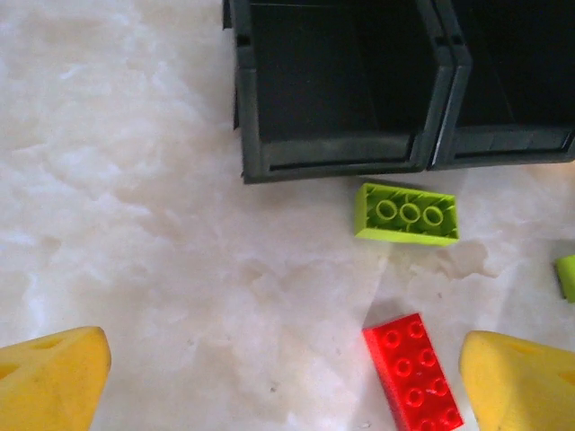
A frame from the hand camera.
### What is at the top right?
Black plastic bins

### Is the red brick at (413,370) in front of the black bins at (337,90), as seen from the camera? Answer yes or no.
Yes

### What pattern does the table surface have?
It has a pale, mottled, marble-like pattern.

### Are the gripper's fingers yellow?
Yes, they're yellow

